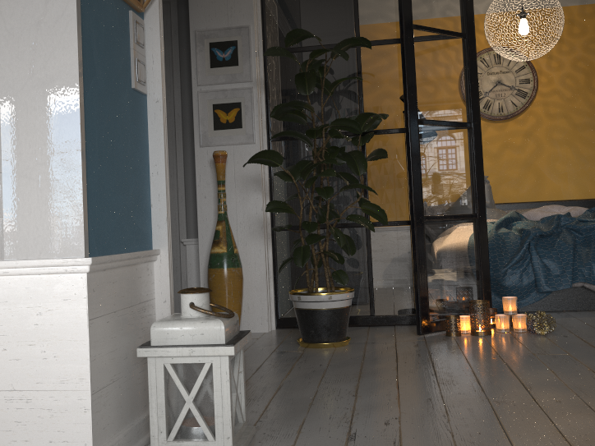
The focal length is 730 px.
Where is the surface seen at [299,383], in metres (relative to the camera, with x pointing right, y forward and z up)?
(0.01, 3.05, -0.67)

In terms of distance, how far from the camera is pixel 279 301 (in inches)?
184

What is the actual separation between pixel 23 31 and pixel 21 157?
1.13 feet

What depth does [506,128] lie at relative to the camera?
708cm

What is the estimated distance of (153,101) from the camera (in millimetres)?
2480

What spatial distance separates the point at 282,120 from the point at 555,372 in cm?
213

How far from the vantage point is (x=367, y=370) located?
3283 millimetres

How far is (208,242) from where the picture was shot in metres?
4.58

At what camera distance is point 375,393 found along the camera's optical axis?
282cm

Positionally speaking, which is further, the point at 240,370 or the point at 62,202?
the point at 240,370

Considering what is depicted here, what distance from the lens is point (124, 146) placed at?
2.25 metres

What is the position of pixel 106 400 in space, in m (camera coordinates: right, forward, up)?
(-0.53, 2.03, -0.49)

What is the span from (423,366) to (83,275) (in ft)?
6.10

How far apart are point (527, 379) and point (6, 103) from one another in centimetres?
221

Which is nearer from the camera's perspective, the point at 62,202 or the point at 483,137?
the point at 62,202

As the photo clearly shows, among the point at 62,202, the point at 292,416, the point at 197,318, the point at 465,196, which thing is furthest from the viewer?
the point at 465,196

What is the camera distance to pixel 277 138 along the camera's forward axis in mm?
4673

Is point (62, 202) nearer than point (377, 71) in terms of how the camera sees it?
Yes

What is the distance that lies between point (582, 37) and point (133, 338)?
241 inches

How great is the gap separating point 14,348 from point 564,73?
6307 mm

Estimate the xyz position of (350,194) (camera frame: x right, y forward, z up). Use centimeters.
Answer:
(33, 462, 18)

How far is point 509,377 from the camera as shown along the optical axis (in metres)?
3.02

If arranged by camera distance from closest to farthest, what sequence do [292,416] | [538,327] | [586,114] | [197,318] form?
[197,318], [292,416], [538,327], [586,114]
